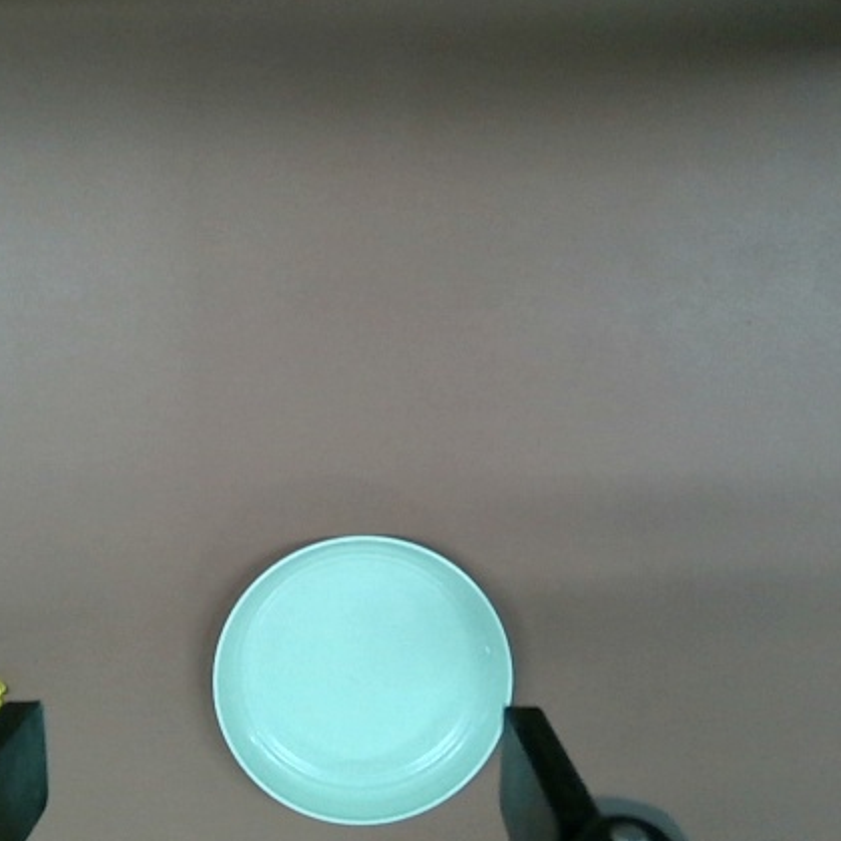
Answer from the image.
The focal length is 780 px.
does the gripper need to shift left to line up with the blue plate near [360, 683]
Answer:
no
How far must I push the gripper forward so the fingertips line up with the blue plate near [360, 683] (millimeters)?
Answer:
356mm
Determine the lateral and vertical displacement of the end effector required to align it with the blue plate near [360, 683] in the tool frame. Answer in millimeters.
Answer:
right 34mm, down 150mm
